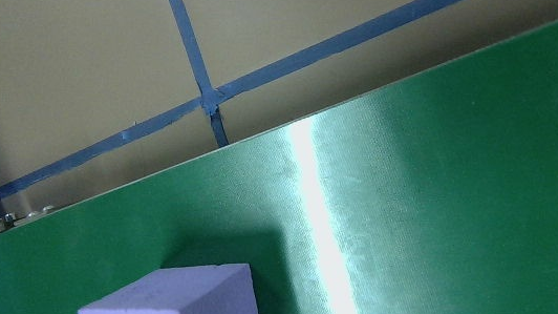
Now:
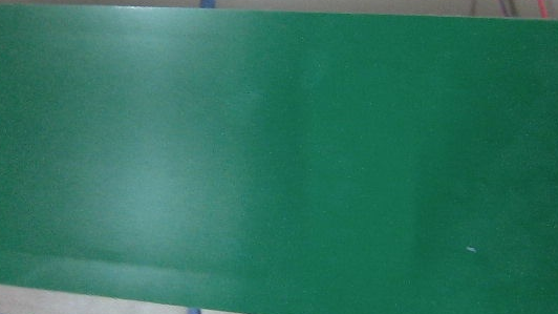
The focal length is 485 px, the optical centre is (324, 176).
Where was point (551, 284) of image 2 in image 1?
out of view
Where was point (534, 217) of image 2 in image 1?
out of view
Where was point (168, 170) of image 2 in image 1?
out of view
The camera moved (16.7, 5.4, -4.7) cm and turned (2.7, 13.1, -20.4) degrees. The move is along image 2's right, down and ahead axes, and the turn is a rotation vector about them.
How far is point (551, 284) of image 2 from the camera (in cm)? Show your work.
In image 1: out of view, so can't triangulate
Depth by eye ≈ 22.4 cm
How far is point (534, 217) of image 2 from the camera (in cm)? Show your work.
In image 1: out of view, so can't triangulate
Depth by eye ≈ 22.5 cm
